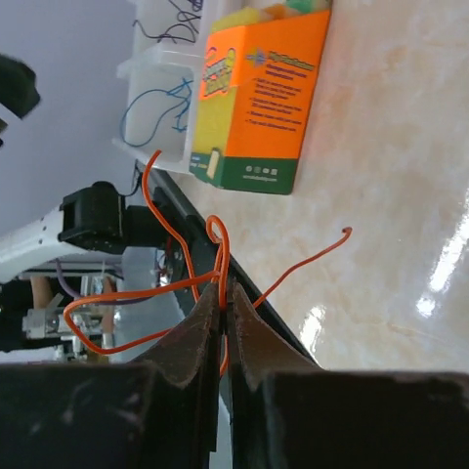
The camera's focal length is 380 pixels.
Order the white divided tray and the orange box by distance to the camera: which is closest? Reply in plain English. Closer: the orange box
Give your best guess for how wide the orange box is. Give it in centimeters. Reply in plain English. About 9.1 cm, judging by the image.
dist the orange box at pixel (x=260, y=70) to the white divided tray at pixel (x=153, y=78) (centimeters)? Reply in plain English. Roughly 29.5 cm in a straight line.
